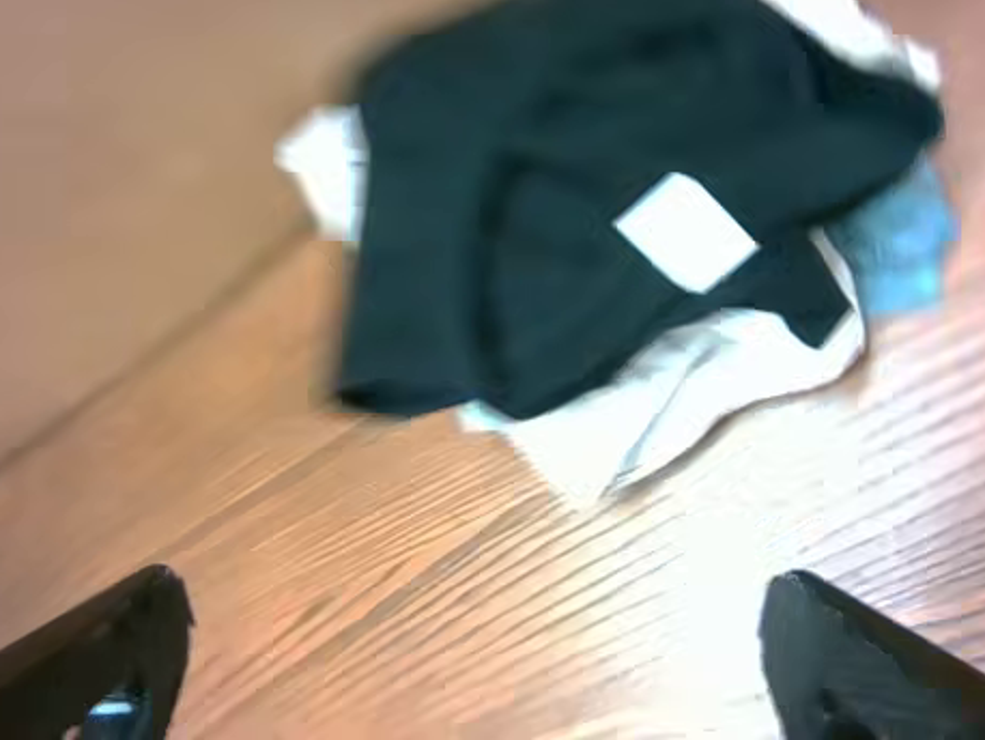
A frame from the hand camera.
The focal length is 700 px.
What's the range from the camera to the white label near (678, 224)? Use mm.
240 millimeters
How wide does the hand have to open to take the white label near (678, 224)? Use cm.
4.0 centimeters
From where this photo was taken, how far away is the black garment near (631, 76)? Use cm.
25.9 centimeters
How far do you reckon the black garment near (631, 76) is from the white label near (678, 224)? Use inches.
2.5 inches
